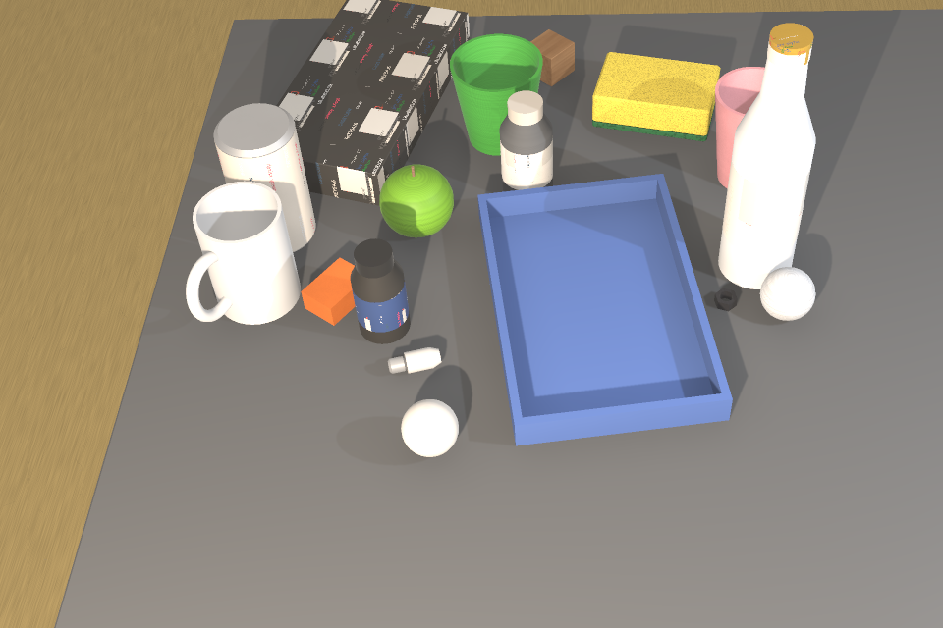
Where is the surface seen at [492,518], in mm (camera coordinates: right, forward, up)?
(15, 907, -147)

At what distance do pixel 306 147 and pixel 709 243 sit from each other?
1.194 feet

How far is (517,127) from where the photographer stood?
1064mm

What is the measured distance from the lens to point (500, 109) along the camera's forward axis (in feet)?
3.637

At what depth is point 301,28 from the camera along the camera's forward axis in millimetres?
1307

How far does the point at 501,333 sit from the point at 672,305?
0.147 meters

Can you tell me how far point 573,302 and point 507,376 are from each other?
110 mm

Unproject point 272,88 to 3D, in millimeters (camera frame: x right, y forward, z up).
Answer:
(-196, 1245, 222)

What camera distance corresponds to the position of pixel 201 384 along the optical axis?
1.003m

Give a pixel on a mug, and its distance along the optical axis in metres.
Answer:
(248, 265), 0.990 metres

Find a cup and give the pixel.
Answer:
(492, 73)

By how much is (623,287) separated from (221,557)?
1.272 feet

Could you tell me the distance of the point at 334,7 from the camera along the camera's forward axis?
2883mm

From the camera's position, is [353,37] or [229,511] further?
[353,37]

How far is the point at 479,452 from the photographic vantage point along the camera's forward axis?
94.5cm

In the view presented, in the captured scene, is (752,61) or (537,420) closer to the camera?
(537,420)

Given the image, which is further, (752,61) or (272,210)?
(752,61)

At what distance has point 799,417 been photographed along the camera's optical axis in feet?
3.115

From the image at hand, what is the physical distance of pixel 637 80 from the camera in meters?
1.164
